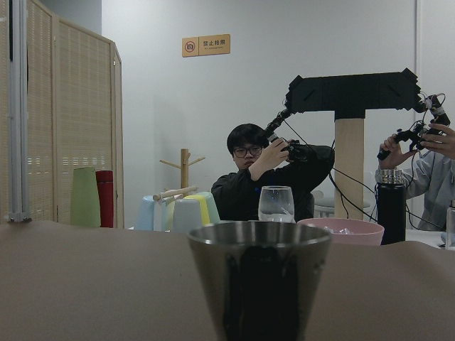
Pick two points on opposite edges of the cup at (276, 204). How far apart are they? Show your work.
Actual size: about 7.2 cm
Endpoints: (259, 204), (293, 204)
Size in pixels = 293 - 259 = 34 px
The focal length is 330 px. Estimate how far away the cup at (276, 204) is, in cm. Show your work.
Distance from the camera = focal length * actual size / size in pixels = 330 * 7.2 / 34 = 69.9 cm
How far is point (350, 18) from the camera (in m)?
2.34
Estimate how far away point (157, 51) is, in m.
2.70
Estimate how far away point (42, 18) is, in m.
1.46
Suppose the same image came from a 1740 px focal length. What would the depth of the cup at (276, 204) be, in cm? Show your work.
Distance from the camera = focal length * actual size / size in pixels = 1740 * 7.2 / 34 = 368.5 cm
